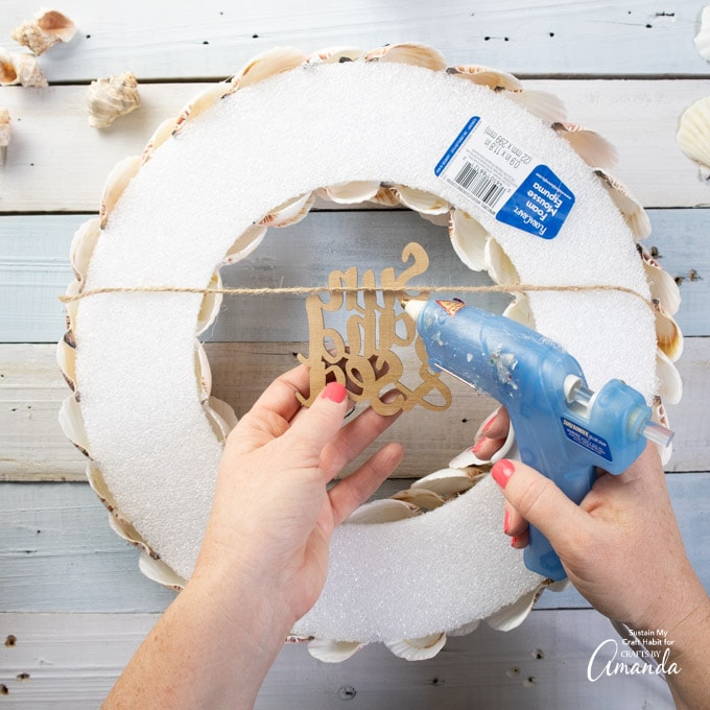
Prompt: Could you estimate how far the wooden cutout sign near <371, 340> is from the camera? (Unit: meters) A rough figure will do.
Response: 0.50

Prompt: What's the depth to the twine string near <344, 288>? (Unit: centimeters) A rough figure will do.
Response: 51

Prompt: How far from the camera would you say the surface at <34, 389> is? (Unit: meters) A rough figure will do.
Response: 0.61

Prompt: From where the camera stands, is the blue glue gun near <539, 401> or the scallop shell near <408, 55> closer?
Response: blue glue gun

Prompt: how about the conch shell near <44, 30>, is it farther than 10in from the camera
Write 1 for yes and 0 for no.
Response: 1

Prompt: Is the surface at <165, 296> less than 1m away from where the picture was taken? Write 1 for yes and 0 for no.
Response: 1

